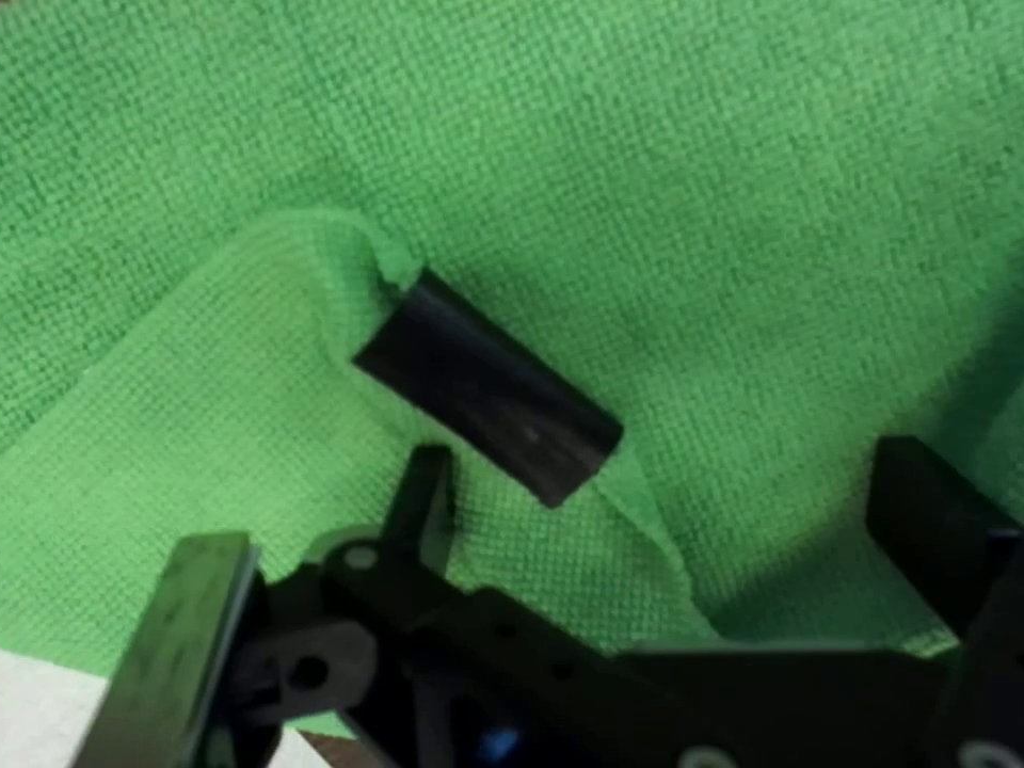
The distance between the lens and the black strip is 14.5 cm.
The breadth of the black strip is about 2.0 cm.
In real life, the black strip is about 4.8 cm long.
